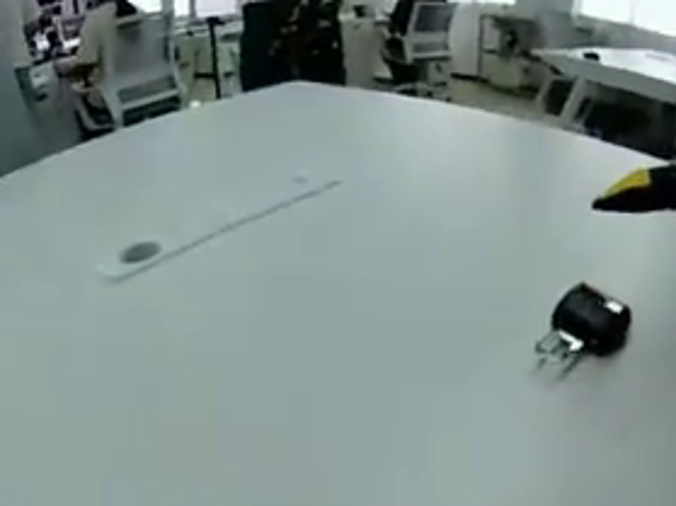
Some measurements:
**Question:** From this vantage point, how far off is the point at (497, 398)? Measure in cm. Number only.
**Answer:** 29.8

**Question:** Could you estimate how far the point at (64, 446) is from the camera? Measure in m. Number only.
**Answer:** 0.274

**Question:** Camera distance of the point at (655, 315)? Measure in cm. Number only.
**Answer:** 35.8

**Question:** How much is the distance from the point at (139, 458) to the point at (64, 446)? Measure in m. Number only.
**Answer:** 0.057

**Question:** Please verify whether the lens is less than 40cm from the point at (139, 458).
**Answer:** yes

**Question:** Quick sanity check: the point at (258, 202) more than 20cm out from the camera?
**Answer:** yes

